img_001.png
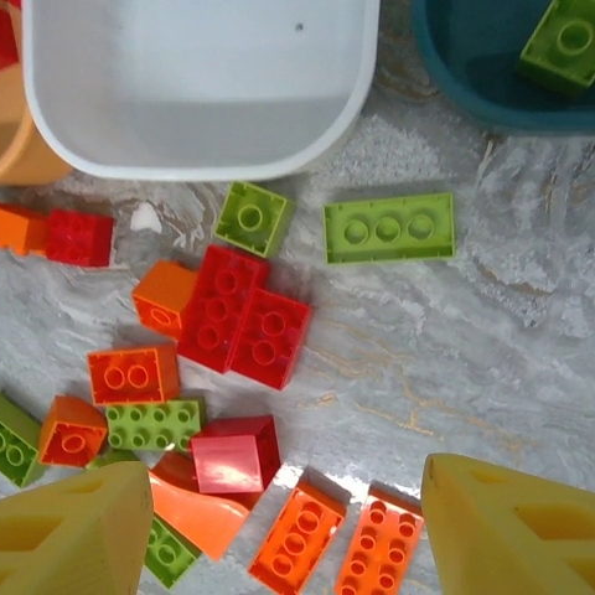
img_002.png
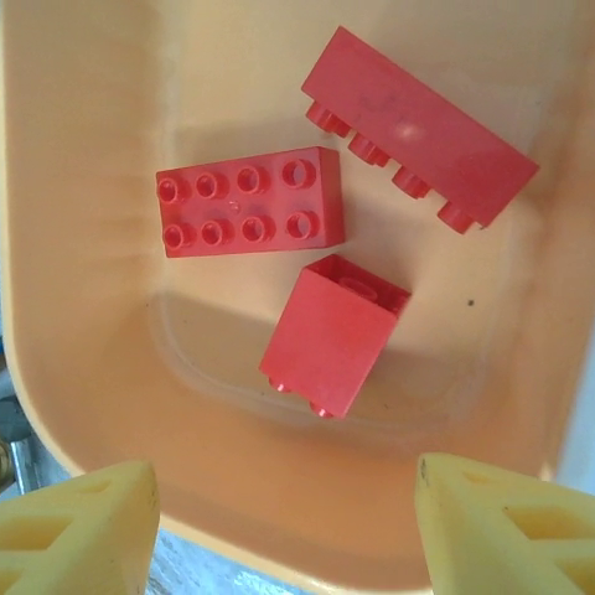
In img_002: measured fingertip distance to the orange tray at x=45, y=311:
11.2 cm.
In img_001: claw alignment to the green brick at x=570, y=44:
12.3 cm right / 8.3 cm up.
